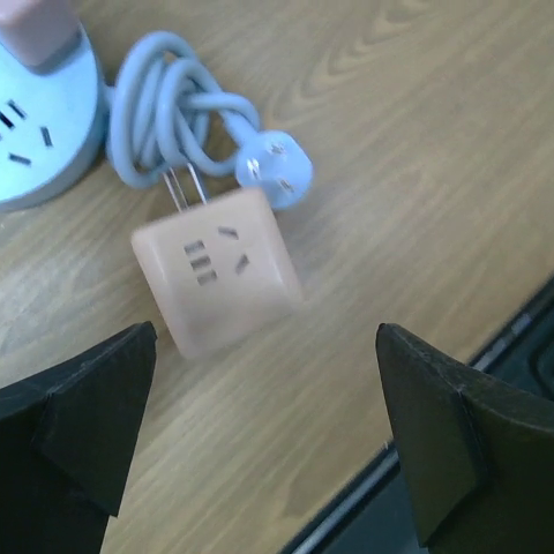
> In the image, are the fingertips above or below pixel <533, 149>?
Below.
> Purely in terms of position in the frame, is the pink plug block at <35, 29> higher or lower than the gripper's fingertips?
Higher.
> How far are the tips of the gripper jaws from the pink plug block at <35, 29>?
Approx. 12.5 centimetres.
